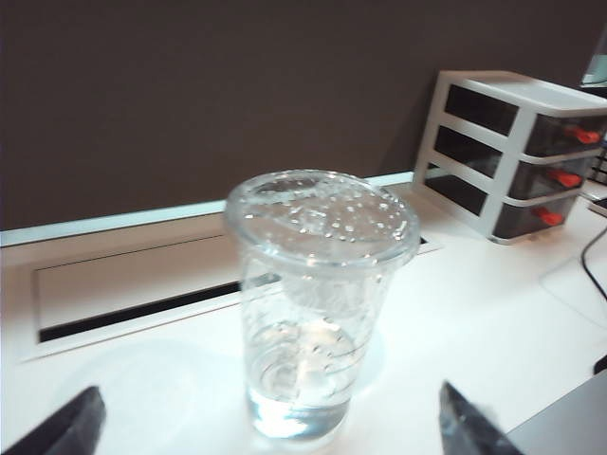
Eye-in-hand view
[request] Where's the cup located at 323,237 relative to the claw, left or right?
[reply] Right for the cup located at 323,237.
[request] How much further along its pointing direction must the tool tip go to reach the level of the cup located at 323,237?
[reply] Roughly 10.4 centimeters.
